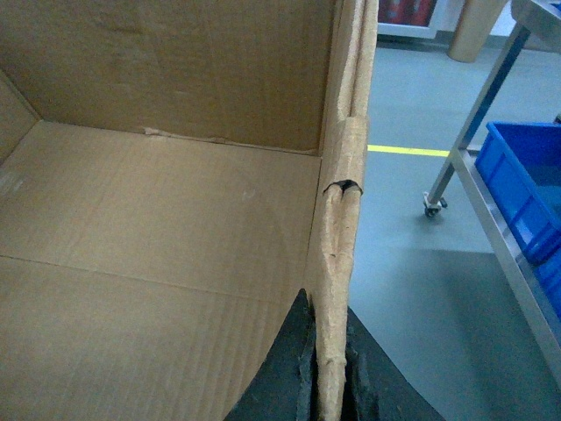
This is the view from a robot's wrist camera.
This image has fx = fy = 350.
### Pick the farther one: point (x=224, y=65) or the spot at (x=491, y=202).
the spot at (x=491, y=202)

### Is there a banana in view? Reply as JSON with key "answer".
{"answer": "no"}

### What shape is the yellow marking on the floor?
A straight, narrow strip

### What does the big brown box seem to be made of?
Cardboard

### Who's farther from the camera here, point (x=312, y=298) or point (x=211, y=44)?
point (x=211, y=44)

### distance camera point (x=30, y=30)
26.2 centimetres

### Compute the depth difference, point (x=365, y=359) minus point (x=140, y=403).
-15.9 centimetres

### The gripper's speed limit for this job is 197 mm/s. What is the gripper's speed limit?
The gripper's speed limit is 197 mm/s.

